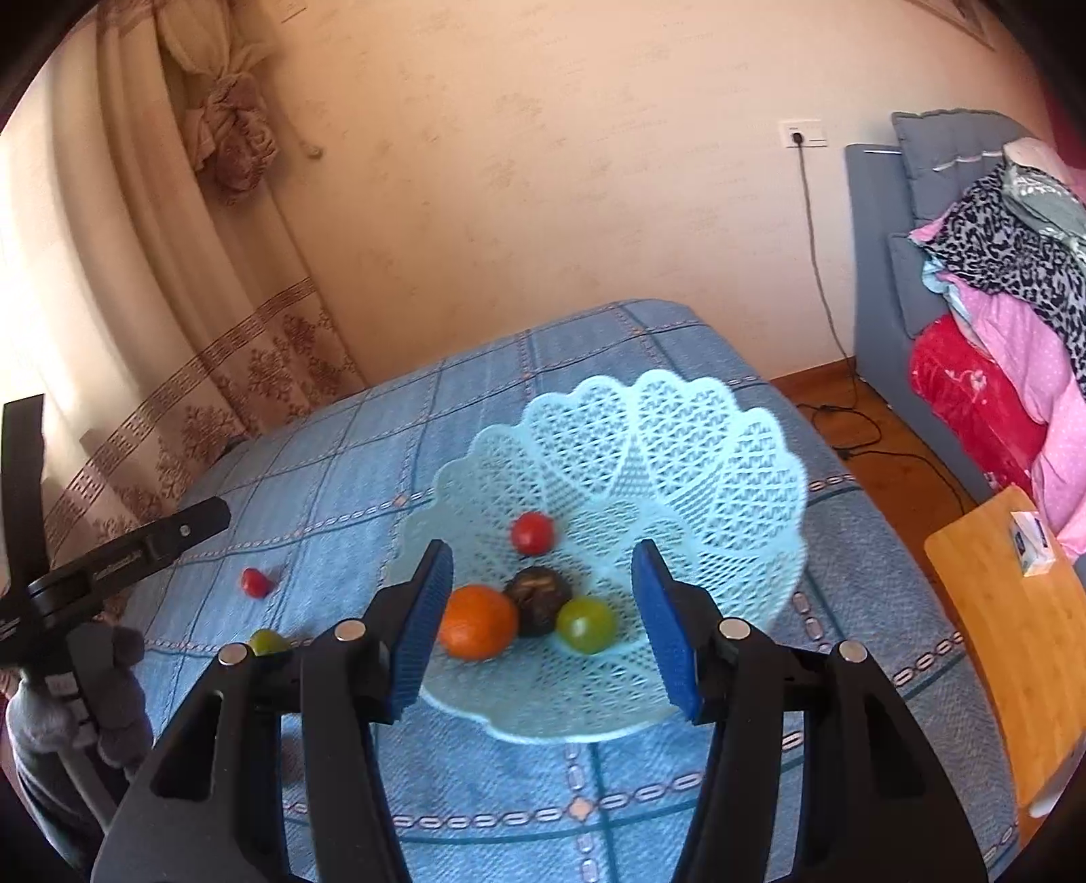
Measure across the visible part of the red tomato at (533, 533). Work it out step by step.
True span ≈ 2.8 cm
Endpoints: (509, 538), (555, 530)
Span in pixels = √((555 - 509)² + (538 - 530)²) = 47 px
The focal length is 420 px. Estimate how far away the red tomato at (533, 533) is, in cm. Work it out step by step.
Depth = focal length × true span / span in pixels = 420 × 2.8 / 47 = 25.0 cm
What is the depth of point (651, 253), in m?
1.07
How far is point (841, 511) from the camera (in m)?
0.20
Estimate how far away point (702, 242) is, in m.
1.04
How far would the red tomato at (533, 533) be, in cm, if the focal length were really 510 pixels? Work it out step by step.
Depth = focal length × true span / span in pixels = 510 × 2.8 / 47 = 30.4 cm
